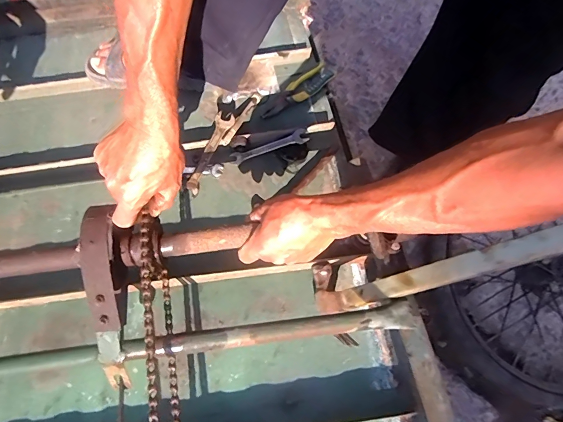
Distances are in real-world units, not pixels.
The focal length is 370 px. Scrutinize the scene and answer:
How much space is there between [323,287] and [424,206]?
270 mm

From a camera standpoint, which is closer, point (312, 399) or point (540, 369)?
point (312, 399)

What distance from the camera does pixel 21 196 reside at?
2.082 ft

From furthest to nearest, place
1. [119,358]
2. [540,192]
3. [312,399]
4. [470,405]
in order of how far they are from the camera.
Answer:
1. [470,405]
2. [312,399]
3. [119,358]
4. [540,192]

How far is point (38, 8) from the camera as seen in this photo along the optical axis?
2.650ft

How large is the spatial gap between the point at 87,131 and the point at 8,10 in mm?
404

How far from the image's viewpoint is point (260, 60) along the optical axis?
2.595ft

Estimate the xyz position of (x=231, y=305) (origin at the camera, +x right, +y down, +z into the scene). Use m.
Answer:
(-0.082, 0.152, 0.586)

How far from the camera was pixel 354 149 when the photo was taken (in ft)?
3.766

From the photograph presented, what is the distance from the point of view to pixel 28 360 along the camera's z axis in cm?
41.5

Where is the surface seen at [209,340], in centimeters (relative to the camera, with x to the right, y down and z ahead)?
(-9.0, 15.7, 44.3)

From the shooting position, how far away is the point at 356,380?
56.5 cm

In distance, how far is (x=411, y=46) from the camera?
4.059ft

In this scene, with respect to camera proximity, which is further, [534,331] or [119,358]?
[534,331]

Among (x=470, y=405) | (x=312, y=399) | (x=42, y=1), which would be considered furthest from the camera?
(x=470, y=405)

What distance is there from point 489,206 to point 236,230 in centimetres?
27.1

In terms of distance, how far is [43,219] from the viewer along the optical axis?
0.618 meters

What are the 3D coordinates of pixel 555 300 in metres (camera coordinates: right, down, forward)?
(0.733, 0.243, 1.097)

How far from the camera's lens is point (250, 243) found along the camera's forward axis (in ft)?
1.509

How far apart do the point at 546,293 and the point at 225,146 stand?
0.969 metres

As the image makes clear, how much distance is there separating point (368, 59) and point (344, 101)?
17.0 centimetres

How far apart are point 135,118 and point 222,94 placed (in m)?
0.431

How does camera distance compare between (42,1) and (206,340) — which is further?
(42,1)
